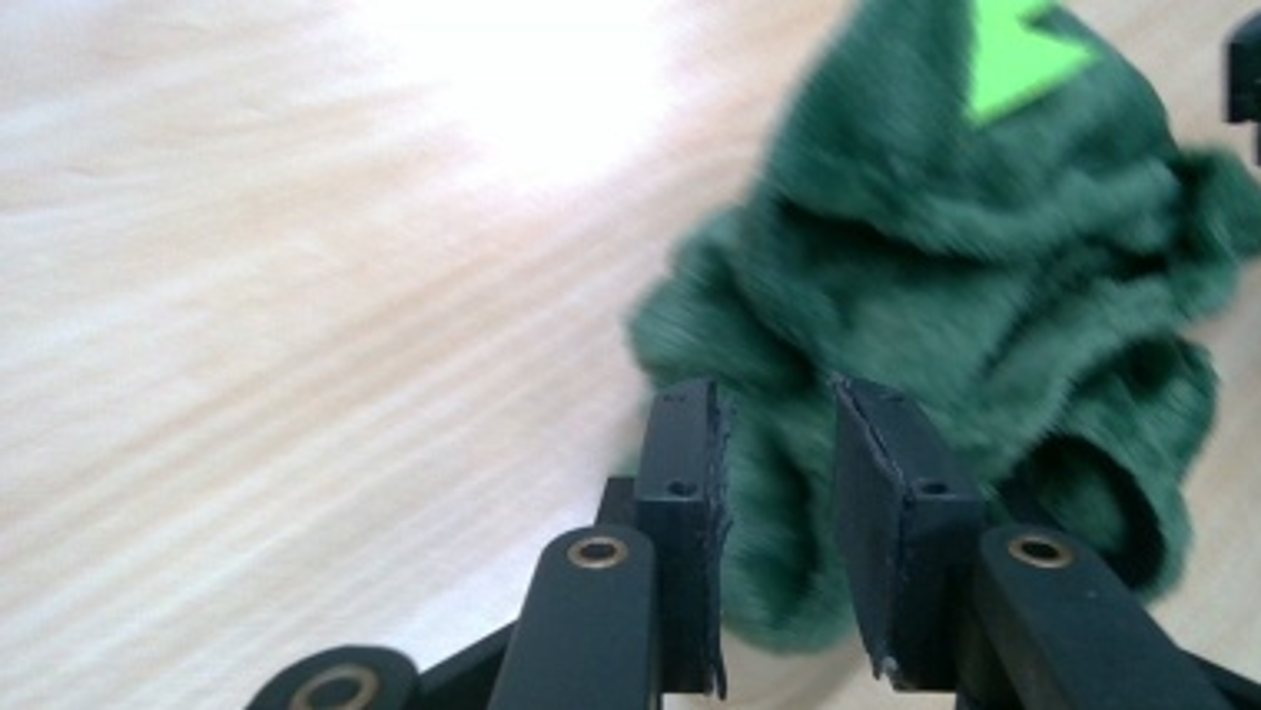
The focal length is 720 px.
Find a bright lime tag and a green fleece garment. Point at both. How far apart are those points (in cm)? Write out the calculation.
Bright lime tag: at (1027, 61), depth ≈ 13.8 cm
Green fleece garment: at (964, 260), depth ≈ 14.7 cm
Gap in the image plane ≈ 3.8 cm
Depth gap = 14.7 − 13.8 = 0.9 cm
Total distance = √(gap in the image plane² + depth gap²) = √(3.8² + 0.9²) = 3.9 cm
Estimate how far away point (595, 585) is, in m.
0.067
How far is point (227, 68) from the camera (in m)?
0.245
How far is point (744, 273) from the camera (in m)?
0.147
